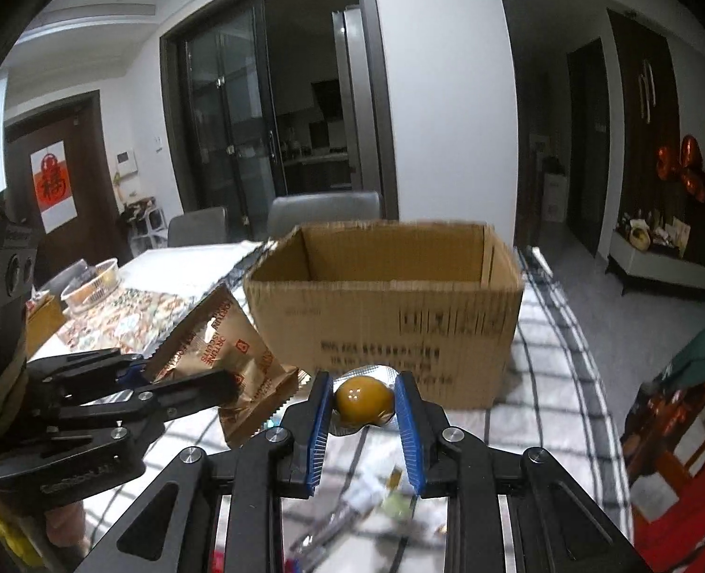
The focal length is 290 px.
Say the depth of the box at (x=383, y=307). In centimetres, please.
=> Depth: 21.5 cm.
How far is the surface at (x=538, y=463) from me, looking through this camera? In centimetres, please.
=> The depth is 5.6 cm.
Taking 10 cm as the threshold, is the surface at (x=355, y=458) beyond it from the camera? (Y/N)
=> Y
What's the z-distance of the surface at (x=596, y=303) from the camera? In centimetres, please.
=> 145.3 cm, roughly.
